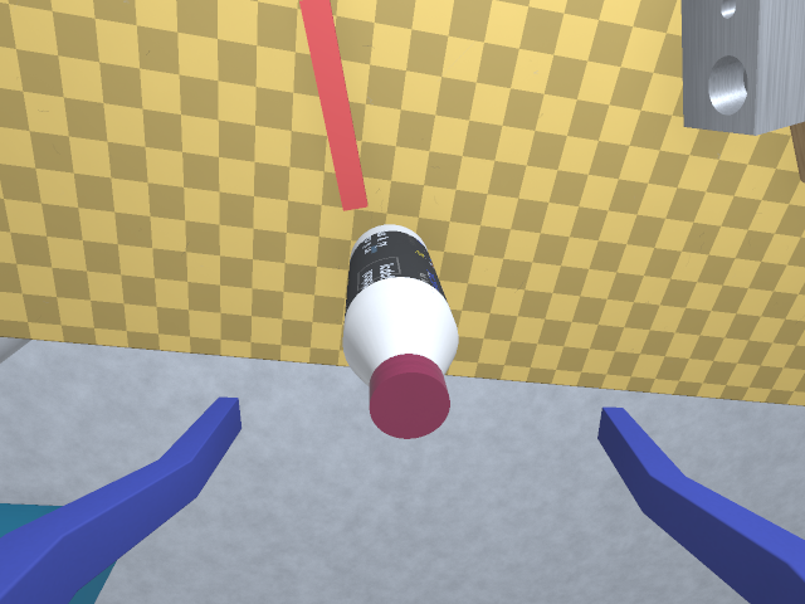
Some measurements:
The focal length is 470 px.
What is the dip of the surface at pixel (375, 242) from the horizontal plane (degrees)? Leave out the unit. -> 90
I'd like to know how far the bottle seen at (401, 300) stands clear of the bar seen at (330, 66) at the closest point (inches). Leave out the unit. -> 0.6
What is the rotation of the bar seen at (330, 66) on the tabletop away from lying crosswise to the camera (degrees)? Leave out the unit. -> 81
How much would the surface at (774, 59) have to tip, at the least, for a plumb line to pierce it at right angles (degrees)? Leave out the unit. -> 0
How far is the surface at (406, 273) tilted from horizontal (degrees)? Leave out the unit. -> 90
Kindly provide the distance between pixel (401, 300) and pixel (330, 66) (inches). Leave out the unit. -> 5.7
